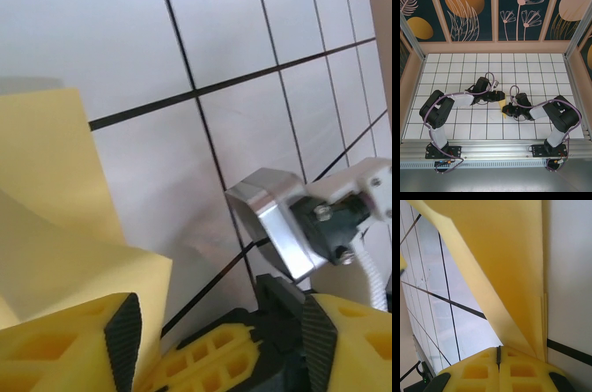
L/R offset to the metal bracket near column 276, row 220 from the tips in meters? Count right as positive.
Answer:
+0.021
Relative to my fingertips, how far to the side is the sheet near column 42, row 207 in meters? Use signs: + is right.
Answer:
-0.064
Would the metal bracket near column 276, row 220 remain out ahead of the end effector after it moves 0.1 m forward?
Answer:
No
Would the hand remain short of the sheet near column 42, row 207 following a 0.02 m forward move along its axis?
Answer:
Yes
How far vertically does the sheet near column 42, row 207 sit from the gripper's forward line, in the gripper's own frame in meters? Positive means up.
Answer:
+0.009
